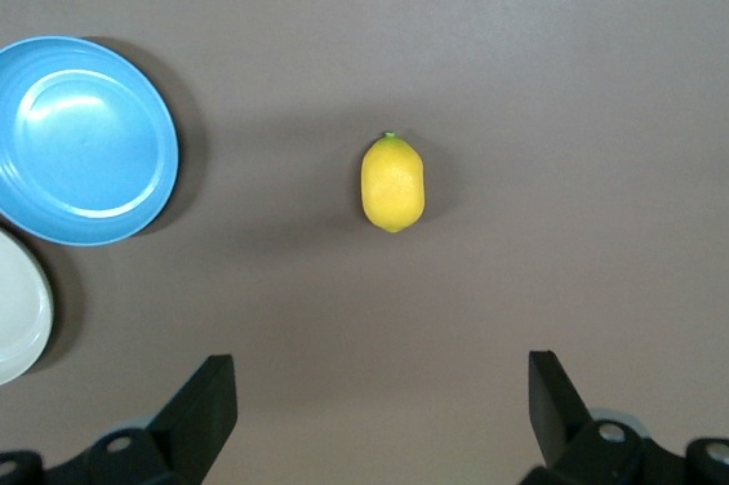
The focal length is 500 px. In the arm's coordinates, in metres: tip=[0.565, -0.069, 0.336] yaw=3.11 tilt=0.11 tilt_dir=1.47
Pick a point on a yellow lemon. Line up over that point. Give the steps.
Yellow lemon: pixel (391, 185)
Going straight down, the gripper lands at: (402, 174)
Error right in the picture: about -0.010 m
Error up in the picture: about -0.008 m
Picture right, in the arm's axes = (cos(yaw), sin(yaw)) = (cos(3.11), sin(3.11)) = (-1.000, 0.032)
Picture up, in the arm's axes = (-sin(yaw), cos(yaw)) = (-0.032, -1.000)
Move = error right * picture right + error up * picture up = -0.010 * (-1.000, 0.032) + (-0.008) * (-0.032, -1.000) = (0.010, 0.008) m
New position = tip + move = (0.565, -0.069) + (0.010, 0.008) = (0.575, -0.061) m
Distance to move = sqrt(0.010^2 + 0.008^2) = 0.013 m
Lined up to begin with (within 0.02 m)? 0.013 < 0.02, so yes
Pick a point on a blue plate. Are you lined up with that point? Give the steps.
Blue plate: pixel (85, 139)
Going straight down, the gripper lands at: (402, 174)
Error right in the picture: about -0.306 m
Error up in the picture: about 0.028 m
Picture right, in the arm's axes = (cos(yaw), sin(yaw)) = (cos(3.11), sin(3.11)) = (-1.000, 0.032)
Picture up, in the arm's axes = (-sin(yaw), cos(yaw)) = (-0.032, -1.000)
Move = error right * picture right + error up * picture up = -0.306 * (-1.000, 0.032) + 0.028 * (-0.032, -1.000) = (0.305, -0.038) m
New position = tip + move = (0.565, -0.069) + (0.305, -0.038) = (0.870, -0.107) m
Distance to move = sqrt(0.305^2 + (-0.038)^2) = 0.307 m
Lined up (within 0.02 m)? 0.307 >= 0.02, so no
